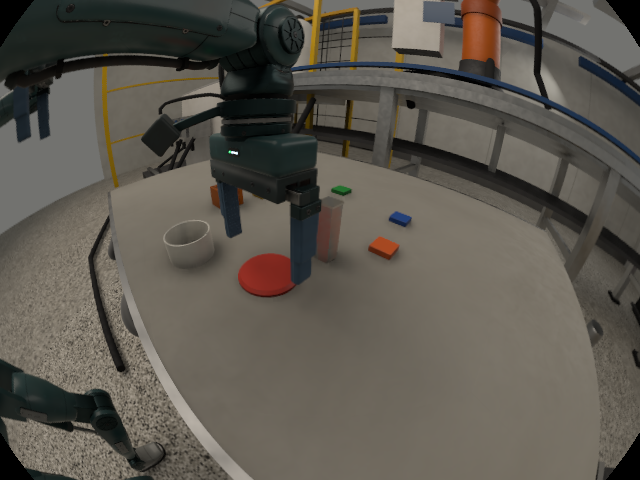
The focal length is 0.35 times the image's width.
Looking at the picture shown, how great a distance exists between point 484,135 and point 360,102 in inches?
146.37

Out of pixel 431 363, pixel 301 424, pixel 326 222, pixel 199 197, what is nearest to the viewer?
pixel 301 424

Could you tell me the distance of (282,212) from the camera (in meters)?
0.455

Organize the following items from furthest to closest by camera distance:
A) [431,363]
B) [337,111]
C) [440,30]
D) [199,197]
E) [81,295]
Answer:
1. [337,111]
2. [440,30]
3. [81,295]
4. [199,197]
5. [431,363]

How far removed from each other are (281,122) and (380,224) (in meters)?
0.323

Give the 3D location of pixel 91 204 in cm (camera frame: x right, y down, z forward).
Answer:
(-400.0, -62.1, 244.3)

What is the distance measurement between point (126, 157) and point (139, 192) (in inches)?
230.22

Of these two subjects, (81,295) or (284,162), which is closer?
(284,162)

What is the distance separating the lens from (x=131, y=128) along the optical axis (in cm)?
372.7

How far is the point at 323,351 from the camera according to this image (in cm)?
20.4

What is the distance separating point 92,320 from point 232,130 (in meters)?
1.789

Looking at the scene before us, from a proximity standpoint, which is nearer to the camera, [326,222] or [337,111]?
[326,222]

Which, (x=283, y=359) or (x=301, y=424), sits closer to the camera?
(x=301, y=424)

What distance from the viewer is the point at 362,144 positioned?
6482 millimetres

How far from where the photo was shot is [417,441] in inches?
4.79

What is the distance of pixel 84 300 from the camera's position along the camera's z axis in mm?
1003

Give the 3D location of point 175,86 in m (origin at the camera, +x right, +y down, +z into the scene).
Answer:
(-3.835, -4.074, 4.112)

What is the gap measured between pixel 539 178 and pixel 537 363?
6374 millimetres

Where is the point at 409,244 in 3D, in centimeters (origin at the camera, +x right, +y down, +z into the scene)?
(16.1, 0.8, 38.3)

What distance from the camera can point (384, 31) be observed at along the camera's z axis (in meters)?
4.297

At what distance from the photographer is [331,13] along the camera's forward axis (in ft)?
8.015

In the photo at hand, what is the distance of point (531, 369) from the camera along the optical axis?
15.6 centimetres

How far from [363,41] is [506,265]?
24.786 feet
